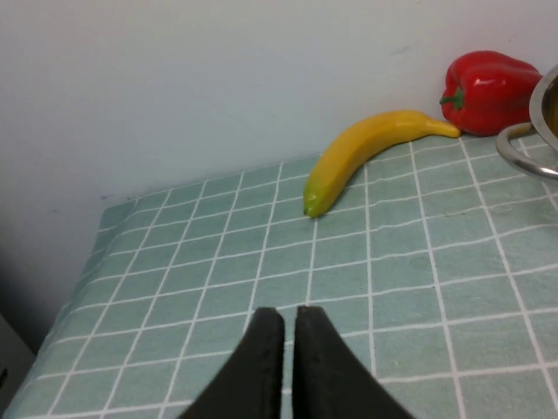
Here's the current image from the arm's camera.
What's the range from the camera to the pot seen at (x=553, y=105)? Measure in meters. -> 0.384
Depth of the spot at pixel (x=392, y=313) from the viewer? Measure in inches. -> 14.0
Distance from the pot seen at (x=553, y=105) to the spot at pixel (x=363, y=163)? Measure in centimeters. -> 18.9
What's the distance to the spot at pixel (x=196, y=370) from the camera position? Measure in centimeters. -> 36.7
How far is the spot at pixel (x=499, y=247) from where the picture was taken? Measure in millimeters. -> 376
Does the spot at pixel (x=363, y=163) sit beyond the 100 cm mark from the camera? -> no
